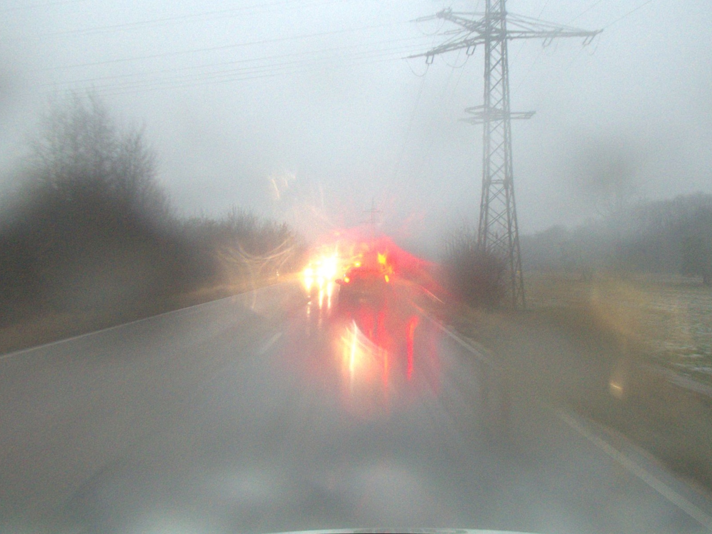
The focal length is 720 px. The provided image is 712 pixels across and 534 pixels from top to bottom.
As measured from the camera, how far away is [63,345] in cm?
1372

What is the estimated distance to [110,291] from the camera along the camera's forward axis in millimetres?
28511

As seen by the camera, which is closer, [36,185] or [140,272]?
[36,185]

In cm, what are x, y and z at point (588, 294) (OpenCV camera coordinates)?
(277, 31, 849)

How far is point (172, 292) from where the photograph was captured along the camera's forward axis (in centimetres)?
3830

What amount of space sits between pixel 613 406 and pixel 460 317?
13008 millimetres

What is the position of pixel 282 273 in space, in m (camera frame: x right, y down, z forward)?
(-5.98, 0.48, 58.61)

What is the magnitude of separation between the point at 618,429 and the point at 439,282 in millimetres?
20278

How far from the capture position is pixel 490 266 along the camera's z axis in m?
29.5

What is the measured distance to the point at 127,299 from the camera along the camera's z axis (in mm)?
30224

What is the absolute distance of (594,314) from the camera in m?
8.31

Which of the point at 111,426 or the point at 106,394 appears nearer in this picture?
the point at 111,426

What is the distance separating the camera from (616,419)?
281 inches

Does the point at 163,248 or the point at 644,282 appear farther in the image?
the point at 163,248

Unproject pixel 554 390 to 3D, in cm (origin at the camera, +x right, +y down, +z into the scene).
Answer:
(252, 149, 906)

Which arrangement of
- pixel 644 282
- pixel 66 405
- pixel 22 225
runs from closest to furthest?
pixel 66 405 < pixel 644 282 < pixel 22 225

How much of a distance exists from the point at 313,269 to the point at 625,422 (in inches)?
2656

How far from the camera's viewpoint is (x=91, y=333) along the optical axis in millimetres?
15371

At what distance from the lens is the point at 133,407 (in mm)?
7832

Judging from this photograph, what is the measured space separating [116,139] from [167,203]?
403 centimetres

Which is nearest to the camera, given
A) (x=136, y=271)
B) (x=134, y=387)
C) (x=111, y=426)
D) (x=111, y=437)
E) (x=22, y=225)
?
(x=111, y=437)

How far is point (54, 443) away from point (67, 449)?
0.37ft

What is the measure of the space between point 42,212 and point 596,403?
66.4ft
